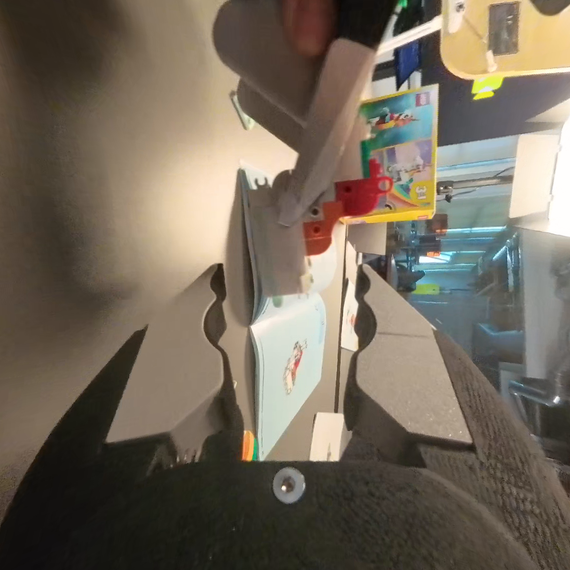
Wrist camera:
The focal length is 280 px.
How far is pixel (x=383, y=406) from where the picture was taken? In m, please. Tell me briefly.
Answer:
The depth of pixel (x=383, y=406) is 0.066 m.
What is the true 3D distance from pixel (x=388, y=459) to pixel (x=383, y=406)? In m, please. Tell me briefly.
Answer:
Measured point to point, pixel (x=388, y=459) and pixel (x=383, y=406) are 0.014 m apart.
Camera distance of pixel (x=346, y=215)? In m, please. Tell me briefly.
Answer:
From where the picture was taken, pixel (x=346, y=215) is about 0.131 m away.
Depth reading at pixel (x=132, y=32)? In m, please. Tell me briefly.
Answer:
The camera is separated from pixel (x=132, y=32) by 0.131 m.
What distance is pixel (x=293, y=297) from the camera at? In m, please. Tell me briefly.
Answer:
The camera sees pixel (x=293, y=297) at a depth of 0.284 m.
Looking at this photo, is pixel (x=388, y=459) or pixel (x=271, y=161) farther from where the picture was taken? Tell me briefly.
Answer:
Checking pixel (x=388, y=459) against pixel (x=271, y=161), the farther from the camera turns out to be pixel (x=271, y=161).
